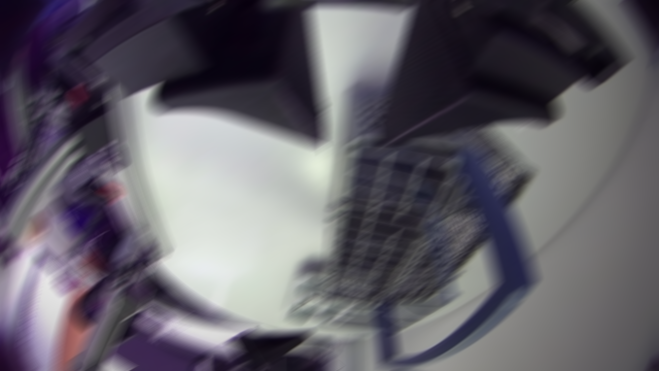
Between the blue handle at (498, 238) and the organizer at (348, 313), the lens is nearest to the blue handle.
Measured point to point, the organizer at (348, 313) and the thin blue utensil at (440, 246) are 44.2 centimetres apart.
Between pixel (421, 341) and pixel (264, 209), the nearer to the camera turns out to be pixel (264, 209).
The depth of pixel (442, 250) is 14.1 centimetres.
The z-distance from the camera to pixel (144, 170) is 27.7 centimetres.
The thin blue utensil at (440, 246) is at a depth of 14.3 centimetres.
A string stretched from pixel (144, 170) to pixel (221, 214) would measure 15.7 centimetres.
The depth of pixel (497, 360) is 44.6 centimetres.
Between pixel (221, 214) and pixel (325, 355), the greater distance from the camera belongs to pixel (325, 355).
